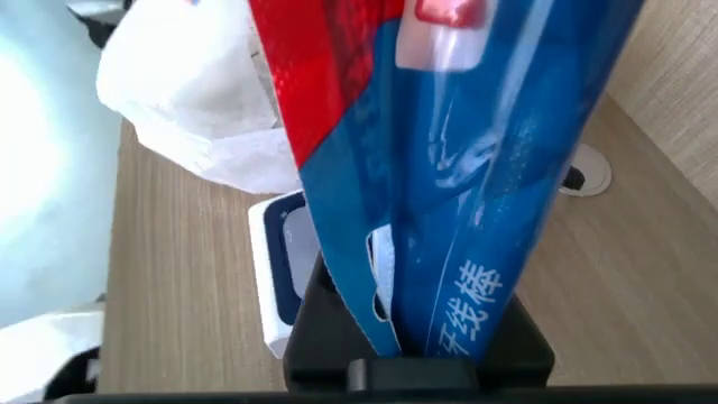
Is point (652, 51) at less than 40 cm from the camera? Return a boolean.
True
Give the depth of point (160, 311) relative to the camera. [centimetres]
25.3 cm
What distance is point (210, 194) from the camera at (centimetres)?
30.2 cm
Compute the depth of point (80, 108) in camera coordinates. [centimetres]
145.4 cm
